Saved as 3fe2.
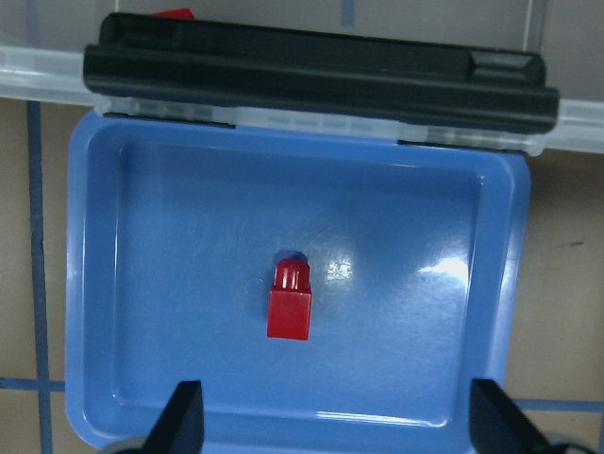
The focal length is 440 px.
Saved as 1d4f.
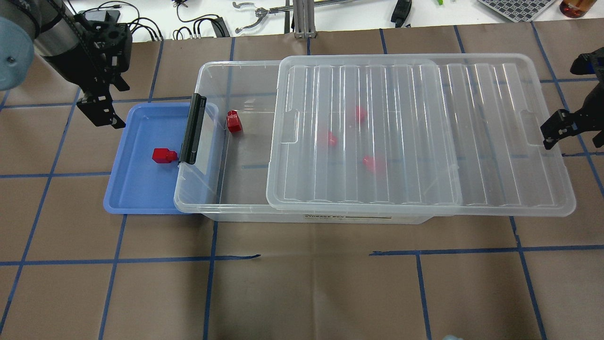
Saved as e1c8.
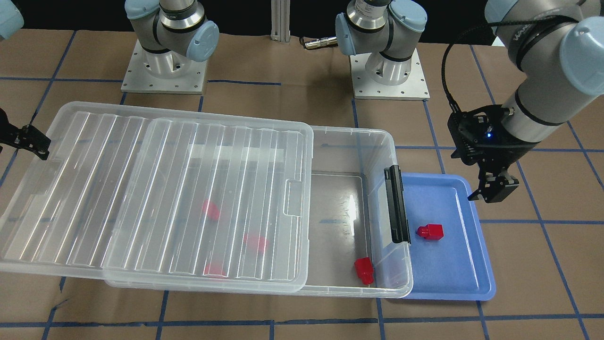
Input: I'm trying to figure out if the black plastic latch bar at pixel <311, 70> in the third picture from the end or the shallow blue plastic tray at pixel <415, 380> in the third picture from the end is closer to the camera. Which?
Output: The black plastic latch bar is nearer.
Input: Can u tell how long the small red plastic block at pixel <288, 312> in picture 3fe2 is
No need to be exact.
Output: It comes to about 6 centimeters.
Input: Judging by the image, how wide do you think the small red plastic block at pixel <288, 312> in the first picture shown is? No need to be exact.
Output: I'd estimate 3 centimeters.
